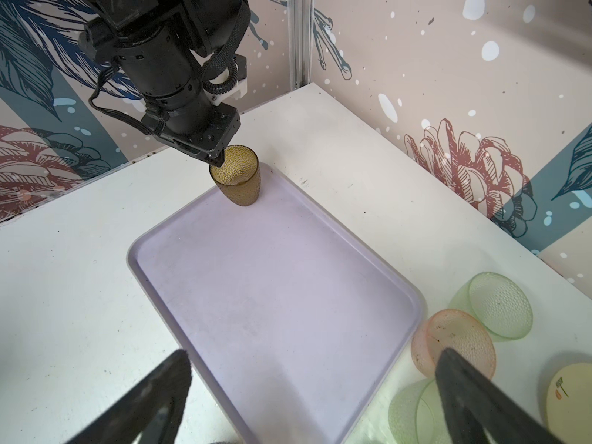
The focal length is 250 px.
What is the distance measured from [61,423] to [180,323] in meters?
0.14

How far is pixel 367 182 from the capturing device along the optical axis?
1.538ft

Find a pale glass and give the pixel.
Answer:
(499, 304)

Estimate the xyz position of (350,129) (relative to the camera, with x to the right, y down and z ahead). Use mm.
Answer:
(123, -194, 545)

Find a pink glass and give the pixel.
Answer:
(457, 343)

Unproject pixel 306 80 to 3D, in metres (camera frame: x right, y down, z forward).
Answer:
(0.031, -0.359, 0.666)

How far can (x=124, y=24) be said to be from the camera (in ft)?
0.61

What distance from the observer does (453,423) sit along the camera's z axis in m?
0.08

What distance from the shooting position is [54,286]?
1.263ft

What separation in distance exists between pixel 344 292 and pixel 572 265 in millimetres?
368

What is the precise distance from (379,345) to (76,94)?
0.61 metres

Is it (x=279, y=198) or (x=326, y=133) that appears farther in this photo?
(x=326, y=133)

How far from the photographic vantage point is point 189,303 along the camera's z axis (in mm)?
364

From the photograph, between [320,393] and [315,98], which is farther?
[315,98]

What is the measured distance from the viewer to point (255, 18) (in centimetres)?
52.8

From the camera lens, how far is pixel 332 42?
1.797 feet

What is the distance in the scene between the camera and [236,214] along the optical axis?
17.16 inches

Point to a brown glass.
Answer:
[238, 178]

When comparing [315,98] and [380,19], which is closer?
[380,19]

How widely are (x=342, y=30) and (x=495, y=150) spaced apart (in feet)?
1.23
